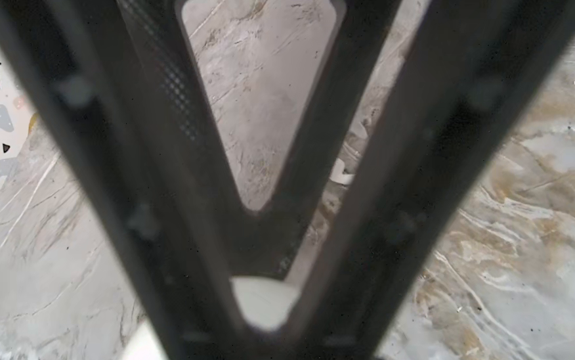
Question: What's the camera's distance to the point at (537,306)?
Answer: 23.2 centimeters.

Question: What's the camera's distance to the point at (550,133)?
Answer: 26.1 centimeters.

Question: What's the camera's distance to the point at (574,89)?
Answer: 26.4 centimeters.

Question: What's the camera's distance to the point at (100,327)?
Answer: 37.0 centimeters.

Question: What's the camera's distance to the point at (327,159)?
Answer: 9.8 centimeters.

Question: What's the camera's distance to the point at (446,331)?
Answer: 24.6 centimeters.

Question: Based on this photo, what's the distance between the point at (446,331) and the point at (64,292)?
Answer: 34.1 centimeters.

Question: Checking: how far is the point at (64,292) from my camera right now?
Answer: 41.4 centimeters.

